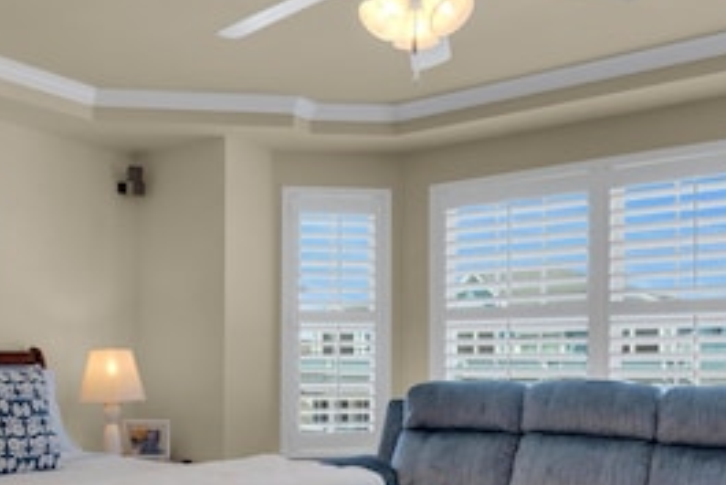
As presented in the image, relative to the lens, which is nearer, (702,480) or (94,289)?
(702,480)

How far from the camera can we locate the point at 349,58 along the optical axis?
4.18 m

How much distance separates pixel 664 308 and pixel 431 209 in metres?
1.46

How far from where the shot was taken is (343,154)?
17.4ft

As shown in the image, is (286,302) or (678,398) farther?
(286,302)

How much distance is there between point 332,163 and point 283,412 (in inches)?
60.7

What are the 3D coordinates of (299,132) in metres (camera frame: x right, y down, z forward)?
(-0.37, -0.59, 4.85)

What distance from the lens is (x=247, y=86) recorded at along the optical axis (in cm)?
454

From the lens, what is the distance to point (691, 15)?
379 cm

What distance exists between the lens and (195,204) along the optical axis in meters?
4.93

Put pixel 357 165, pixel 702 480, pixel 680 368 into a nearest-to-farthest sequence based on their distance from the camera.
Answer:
1. pixel 702 480
2. pixel 680 368
3. pixel 357 165

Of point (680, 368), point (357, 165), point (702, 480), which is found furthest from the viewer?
point (357, 165)

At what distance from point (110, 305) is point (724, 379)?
3344 mm

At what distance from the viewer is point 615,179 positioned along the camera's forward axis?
4.68 m

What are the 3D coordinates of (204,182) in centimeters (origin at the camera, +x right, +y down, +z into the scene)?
(-93, -33, 492)

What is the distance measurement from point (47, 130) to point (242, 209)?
1154 mm

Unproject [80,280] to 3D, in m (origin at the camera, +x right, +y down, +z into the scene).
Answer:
(-1.64, 0.23, 4.77)

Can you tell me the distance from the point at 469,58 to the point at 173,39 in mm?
1402

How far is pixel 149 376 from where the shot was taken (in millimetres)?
4953

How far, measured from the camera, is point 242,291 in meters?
4.83

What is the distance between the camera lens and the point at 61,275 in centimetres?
466

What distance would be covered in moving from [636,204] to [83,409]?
10.6ft
